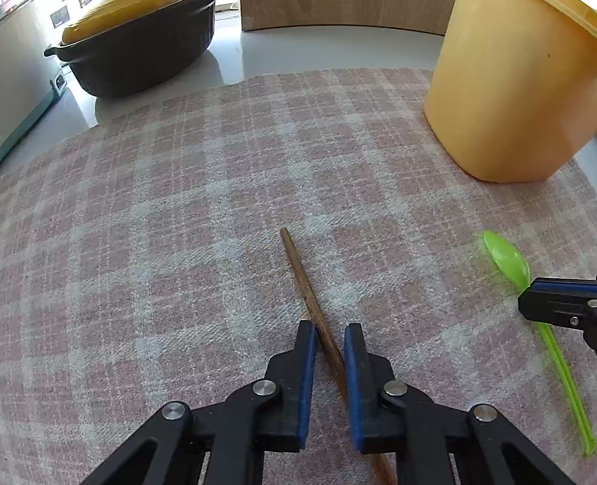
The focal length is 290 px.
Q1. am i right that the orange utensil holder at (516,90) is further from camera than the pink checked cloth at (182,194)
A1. no

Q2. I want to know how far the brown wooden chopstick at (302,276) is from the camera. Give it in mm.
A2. 136 mm

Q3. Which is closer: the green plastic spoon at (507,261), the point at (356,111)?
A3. the green plastic spoon at (507,261)

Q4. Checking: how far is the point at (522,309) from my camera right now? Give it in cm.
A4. 12.2 cm

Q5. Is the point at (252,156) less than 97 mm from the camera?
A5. no

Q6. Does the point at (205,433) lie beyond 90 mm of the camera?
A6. no

